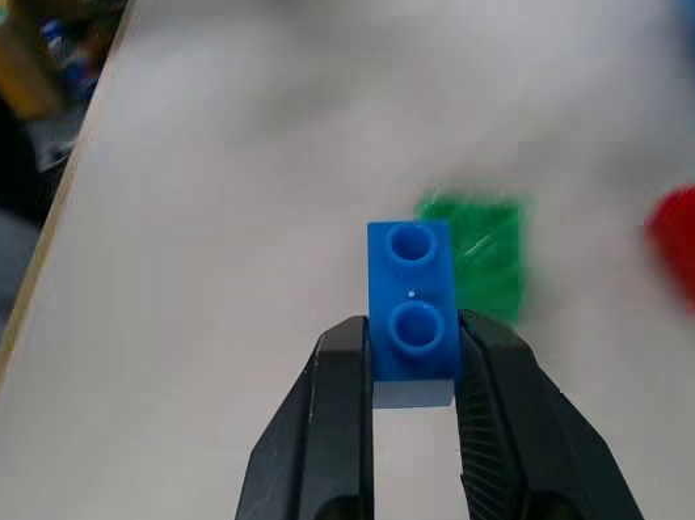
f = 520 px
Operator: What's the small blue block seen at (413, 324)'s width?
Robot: 1.5 cm.
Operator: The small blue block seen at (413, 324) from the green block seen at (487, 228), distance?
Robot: 6.8 cm.
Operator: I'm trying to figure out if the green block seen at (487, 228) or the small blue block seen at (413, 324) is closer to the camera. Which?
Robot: The small blue block.
